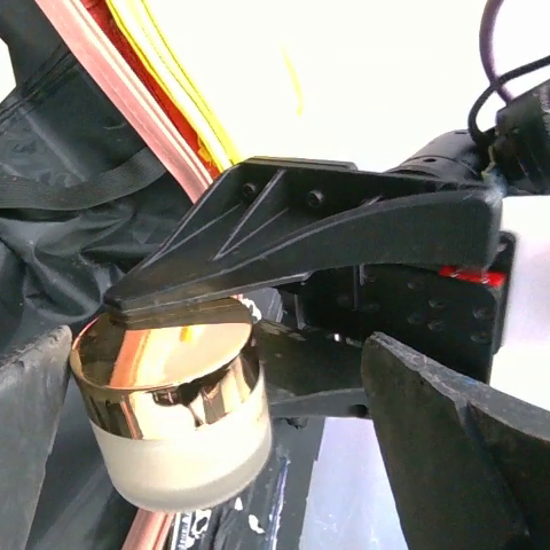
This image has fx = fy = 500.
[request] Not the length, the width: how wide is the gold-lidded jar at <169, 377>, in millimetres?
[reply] 52 mm
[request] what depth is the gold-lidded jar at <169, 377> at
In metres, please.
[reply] 0.131 m
